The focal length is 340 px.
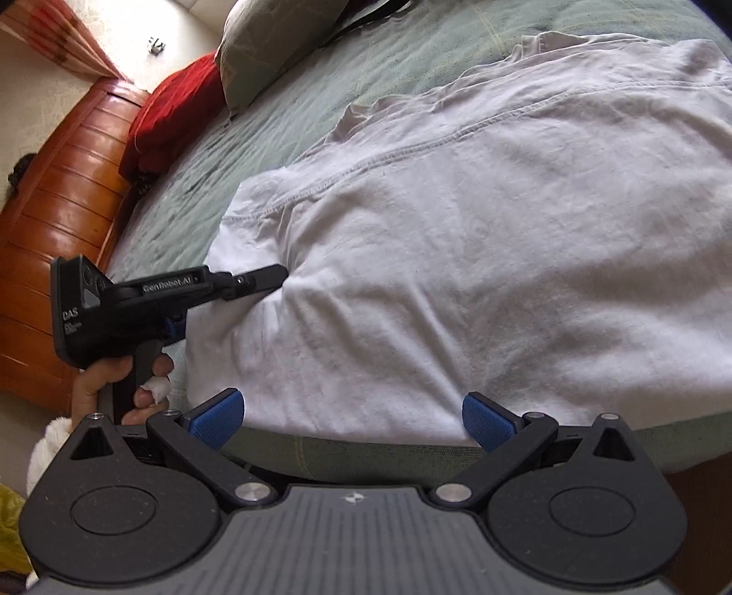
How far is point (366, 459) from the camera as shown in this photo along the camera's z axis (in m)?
0.173

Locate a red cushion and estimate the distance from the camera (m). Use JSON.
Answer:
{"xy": [179, 110], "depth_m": 0.769}

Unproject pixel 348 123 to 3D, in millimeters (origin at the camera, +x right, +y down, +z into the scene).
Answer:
(-5, -176, 281)

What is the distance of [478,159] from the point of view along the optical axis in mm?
174

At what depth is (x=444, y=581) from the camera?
36 mm

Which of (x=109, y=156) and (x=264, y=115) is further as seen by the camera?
(x=109, y=156)

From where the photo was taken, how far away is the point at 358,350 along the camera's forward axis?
19.1 centimetres

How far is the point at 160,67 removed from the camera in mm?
1400

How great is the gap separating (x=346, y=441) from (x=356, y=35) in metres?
0.587

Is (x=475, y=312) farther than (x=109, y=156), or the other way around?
(x=109, y=156)

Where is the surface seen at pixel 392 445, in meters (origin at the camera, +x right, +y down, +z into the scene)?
(0.020, 0.066, 0.165)

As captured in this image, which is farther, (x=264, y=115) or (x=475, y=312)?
(x=264, y=115)

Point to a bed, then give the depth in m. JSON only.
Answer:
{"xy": [320, 92], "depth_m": 0.391}

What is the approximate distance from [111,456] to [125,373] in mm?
189

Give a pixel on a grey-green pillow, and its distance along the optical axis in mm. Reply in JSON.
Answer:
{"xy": [270, 51], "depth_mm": 529}

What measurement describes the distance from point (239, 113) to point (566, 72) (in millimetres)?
676

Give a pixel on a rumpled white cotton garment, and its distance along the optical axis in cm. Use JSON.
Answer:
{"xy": [481, 256], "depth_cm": 15.4}

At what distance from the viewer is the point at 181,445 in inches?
2.79

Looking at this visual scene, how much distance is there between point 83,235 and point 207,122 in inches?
25.84

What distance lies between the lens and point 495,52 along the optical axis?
205 millimetres

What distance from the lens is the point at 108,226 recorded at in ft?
3.393
